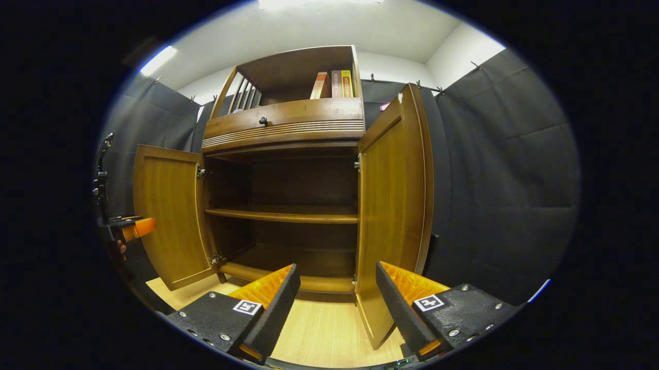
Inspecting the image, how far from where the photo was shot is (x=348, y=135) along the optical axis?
1.381 feet

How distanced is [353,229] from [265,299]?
0.724 m

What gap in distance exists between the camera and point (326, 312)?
0.429 m

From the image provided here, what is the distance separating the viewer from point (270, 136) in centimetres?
44.4

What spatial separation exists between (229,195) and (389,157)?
69.2 centimetres

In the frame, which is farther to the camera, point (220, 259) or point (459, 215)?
point (459, 215)

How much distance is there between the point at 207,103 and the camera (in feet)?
3.313

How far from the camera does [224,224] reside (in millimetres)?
598

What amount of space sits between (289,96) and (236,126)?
0.562 meters

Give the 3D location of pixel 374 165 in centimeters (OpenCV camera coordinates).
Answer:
(8.3, -5.1, 30.0)

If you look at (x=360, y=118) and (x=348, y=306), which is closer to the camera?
(x=360, y=118)

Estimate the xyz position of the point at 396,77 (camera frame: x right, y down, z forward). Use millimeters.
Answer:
(542, -1048, 977)

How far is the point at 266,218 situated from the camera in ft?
1.480

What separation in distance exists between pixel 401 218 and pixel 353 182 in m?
0.580

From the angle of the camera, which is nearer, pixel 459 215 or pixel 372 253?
pixel 372 253

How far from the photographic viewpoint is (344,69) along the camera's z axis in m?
0.642

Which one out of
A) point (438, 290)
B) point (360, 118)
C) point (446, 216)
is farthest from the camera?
point (446, 216)

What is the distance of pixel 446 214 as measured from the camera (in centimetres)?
88.2

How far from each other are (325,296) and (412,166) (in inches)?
25.71

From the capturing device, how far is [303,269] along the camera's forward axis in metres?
0.591

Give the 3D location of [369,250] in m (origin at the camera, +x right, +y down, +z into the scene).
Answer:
(0.083, 0.146, 0.319)

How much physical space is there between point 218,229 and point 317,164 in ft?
1.868

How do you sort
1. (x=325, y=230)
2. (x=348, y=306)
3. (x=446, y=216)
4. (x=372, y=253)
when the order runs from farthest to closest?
(x=446, y=216)
(x=325, y=230)
(x=348, y=306)
(x=372, y=253)
